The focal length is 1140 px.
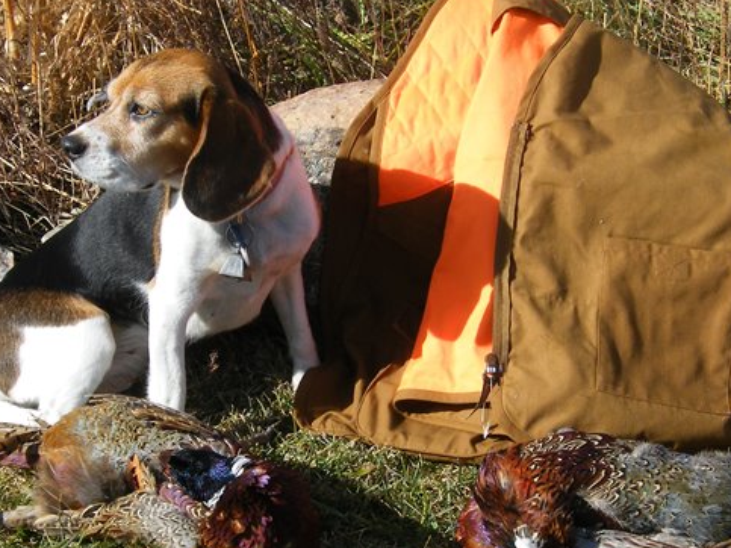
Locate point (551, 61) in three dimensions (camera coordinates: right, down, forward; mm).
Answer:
(591, -676, 3675)

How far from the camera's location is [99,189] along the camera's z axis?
16.9ft

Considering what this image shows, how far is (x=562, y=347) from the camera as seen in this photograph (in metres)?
3.48

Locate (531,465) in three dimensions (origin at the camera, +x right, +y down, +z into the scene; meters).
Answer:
(0.44, 0.50, 3.00)

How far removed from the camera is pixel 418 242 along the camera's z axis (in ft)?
13.5

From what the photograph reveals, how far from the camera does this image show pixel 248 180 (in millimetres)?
3567

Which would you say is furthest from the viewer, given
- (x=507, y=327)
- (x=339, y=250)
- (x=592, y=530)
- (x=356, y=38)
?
(x=356, y=38)

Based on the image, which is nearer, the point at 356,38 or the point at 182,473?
the point at 182,473

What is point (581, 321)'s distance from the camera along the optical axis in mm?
3501

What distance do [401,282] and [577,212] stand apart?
0.85 m

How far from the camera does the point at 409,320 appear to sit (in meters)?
4.10

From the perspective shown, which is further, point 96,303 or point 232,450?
point 96,303

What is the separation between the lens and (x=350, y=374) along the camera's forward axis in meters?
4.11

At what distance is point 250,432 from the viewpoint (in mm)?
3927

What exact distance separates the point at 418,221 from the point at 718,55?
2070 millimetres

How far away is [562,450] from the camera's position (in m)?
3.09

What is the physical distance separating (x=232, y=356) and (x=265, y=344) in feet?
0.46

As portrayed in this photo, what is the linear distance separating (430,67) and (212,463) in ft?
6.09

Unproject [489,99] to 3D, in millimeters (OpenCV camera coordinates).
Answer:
(417, -588, 3878)

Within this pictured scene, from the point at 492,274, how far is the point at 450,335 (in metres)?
0.25

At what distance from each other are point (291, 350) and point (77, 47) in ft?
6.53

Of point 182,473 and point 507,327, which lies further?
point 507,327

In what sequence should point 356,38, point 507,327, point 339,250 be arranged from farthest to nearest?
point 356,38
point 339,250
point 507,327
